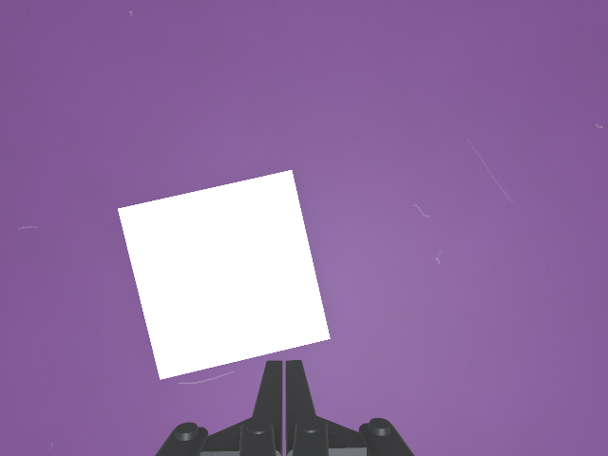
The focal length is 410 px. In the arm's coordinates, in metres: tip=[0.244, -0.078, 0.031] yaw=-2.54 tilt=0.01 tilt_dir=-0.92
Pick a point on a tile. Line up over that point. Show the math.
Tile: pixel (224, 274)
Where the gripper would land: (284, 354)
Gap right in the picture ≈ -0.024 m
Gap up in the picture ≈ 0.035 m
Picture right, in the arm's axes = (cos(yaw), sin(yaw)) = (cos(-2.54), sin(-2.54)) = (-0.824, -0.566)
Picture up, in the arm's axes = (-sin(yaw), cos(yaw)) = (0.566, -0.824)
Move = gap right × picture right + gap up × picture up = -0.024 × (-0.824, -0.566) + 0.035 × (0.566, -0.824) = (0.040, -0.015) m
Goal = tip + move = (0.244, -0.078) + (0.040, -0.015) = (0.284, -0.093) m
Distance to move = √(0.040² + (-0.015)²) = 0.043 m
Lined up before the move (within 0.02 m)? 0.043 ≥ 0.02, so no
